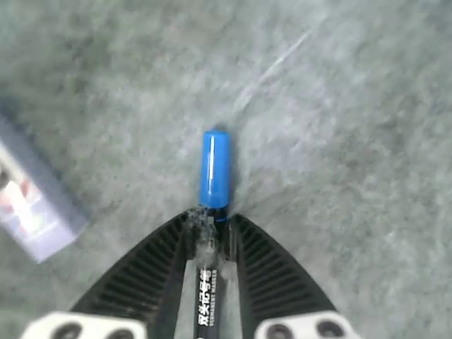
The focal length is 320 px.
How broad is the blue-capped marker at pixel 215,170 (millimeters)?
12mm
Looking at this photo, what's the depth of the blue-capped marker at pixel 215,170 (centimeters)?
12.9cm
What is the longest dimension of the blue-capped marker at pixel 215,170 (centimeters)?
3.2cm
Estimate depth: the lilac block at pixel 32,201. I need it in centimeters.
11.7cm
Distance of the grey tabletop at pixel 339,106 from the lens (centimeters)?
13.2cm
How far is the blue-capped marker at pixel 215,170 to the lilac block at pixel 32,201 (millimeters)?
69mm
